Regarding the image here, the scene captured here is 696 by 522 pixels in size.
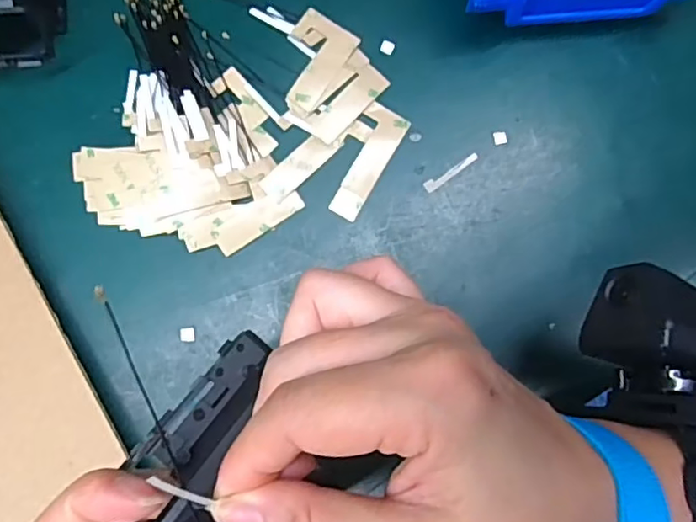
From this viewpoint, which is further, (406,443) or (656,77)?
(656,77)

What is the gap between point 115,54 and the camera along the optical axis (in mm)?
276

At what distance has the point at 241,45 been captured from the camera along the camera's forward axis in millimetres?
281

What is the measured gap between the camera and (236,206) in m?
0.269

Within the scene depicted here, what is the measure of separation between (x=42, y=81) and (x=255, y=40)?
0.099 metres

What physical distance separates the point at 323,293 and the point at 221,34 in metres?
0.161

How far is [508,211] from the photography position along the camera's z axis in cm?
27.4

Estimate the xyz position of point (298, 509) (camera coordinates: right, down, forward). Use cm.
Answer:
(-1.2, 6.2, 15.1)

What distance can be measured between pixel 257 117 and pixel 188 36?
49 mm

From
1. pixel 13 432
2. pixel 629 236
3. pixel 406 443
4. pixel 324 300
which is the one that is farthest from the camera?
pixel 629 236

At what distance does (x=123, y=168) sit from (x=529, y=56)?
0.192 meters

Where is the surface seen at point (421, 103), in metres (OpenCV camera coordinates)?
(0.034, -0.073, 0.280)

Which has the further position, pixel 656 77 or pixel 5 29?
pixel 656 77

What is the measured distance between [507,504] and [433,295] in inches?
5.34

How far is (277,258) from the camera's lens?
0.892 feet

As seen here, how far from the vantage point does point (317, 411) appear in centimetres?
14.4

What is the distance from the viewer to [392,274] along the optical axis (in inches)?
7.90

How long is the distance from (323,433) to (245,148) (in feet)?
0.541

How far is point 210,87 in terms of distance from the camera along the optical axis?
10.89 inches

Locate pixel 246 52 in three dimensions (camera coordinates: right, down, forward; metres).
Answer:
(-0.047, -0.097, 0.281)

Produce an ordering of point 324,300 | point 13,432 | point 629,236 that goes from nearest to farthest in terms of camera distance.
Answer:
point 324,300, point 13,432, point 629,236

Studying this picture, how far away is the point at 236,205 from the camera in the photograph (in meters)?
0.269

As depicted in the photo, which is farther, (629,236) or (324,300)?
(629,236)
